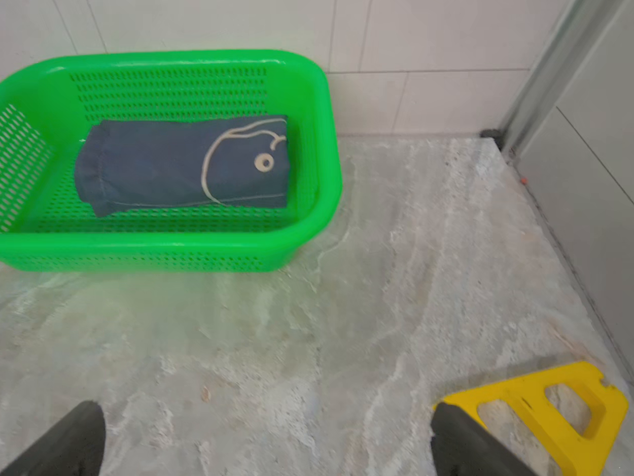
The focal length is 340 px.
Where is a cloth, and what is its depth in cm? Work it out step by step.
Pixel: (144, 163)
Edge pixels: (75, 170), (288, 159)
Apparent span = sqrt((288 - 75)**2 + (170 - 159)**2) = 213 px
True span ~ 23.4 cm
Depth = focal length * true span / apparent span = 340 * 23.4 / 213 = 37.4 cm
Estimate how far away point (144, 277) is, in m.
0.351
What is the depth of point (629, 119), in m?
0.324
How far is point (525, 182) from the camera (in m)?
0.448
